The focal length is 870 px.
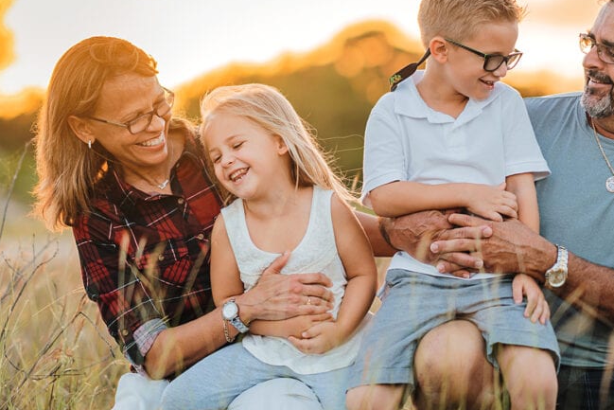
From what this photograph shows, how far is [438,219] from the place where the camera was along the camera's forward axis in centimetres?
318

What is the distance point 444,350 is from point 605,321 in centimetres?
69

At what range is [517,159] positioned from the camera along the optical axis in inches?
128

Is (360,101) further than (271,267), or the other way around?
(360,101)

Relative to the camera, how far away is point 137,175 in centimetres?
363

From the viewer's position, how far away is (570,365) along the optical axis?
3.39 m

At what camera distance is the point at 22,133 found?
89.4 ft

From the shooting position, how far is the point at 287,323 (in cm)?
322

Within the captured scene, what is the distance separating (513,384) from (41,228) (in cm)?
1278

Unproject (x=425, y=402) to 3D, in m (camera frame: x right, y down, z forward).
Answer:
(0.43, 0.72, 3.15)

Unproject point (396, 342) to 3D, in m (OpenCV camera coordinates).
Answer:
(0.32, 0.49, 3.12)

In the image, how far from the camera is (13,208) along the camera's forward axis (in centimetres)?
2265

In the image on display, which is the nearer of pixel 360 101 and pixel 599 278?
pixel 599 278

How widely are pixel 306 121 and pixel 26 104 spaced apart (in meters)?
1.86

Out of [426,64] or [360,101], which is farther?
[360,101]

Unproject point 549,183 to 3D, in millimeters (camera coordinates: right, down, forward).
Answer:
(974, -88, 3467)

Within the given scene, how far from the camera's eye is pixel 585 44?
142 inches

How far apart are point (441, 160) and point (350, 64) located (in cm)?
1837

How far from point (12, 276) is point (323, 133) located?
53.3ft

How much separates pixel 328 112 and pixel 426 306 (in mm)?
17989

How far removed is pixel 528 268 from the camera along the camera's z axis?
122 inches
